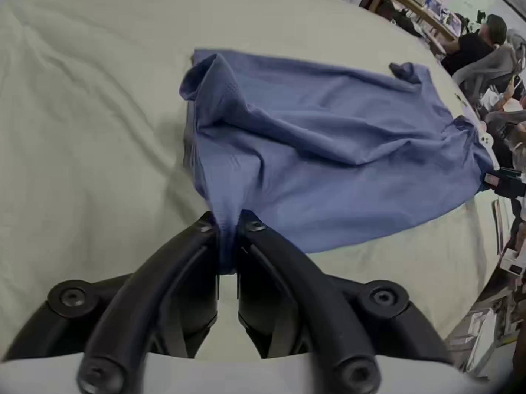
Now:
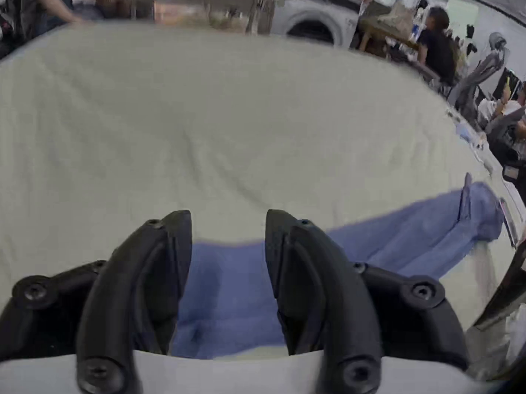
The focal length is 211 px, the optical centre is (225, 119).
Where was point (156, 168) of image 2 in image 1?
[141, 138]
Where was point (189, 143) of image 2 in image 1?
[184, 103]
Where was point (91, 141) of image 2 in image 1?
[62, 103]
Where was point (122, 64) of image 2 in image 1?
[105, 6]
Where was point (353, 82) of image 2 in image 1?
[369, 43]
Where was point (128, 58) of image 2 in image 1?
out of view
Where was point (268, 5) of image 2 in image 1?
out of view
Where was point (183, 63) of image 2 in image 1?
[178, 3]
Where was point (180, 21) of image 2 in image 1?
out of view
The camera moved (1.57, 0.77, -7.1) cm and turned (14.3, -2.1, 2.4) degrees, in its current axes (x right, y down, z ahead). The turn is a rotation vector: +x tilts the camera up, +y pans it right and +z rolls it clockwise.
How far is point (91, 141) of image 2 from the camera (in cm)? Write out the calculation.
Same point in image 1: (62, 103)
Lens distortion: too large to triangulate
Depth ≈ 28.5 cm
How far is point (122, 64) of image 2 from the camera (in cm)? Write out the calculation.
Same point in image 1: (105, 6)
Lens distortion: too large to triangulate
Depth ≈ 50.2 cm
